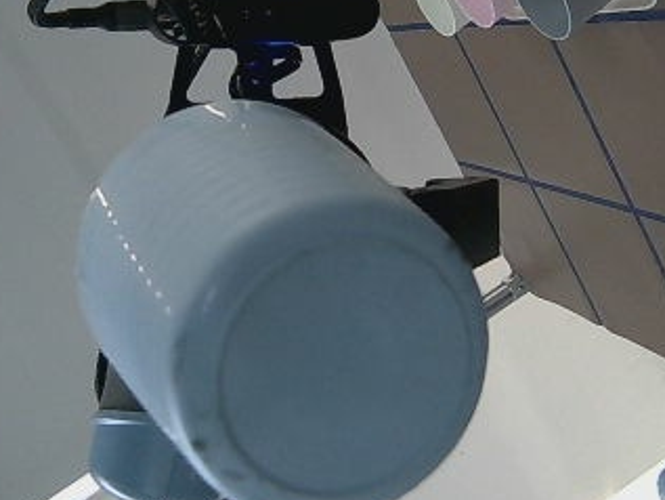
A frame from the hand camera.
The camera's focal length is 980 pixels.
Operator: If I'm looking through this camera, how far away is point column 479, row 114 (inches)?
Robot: 51.8 inches
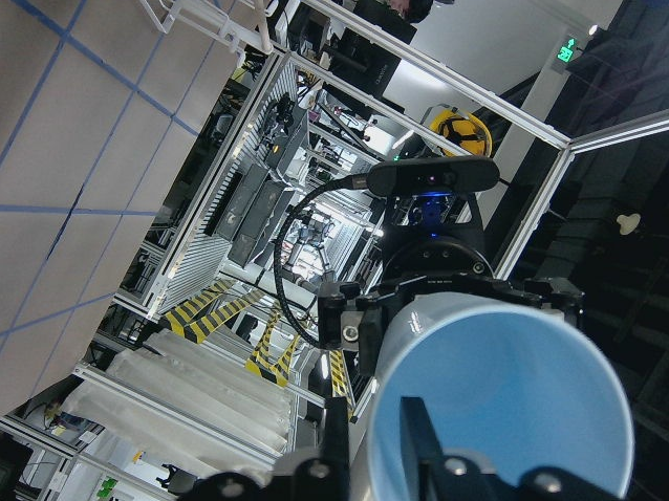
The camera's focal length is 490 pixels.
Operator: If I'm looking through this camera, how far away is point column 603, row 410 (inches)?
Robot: 6.4 inches
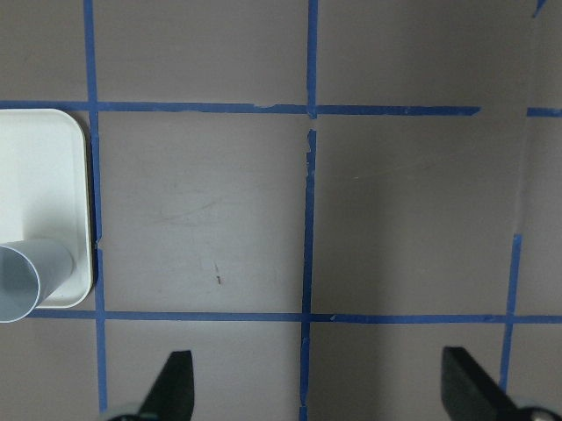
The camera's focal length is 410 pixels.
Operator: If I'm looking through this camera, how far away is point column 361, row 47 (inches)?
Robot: 17.3 inches
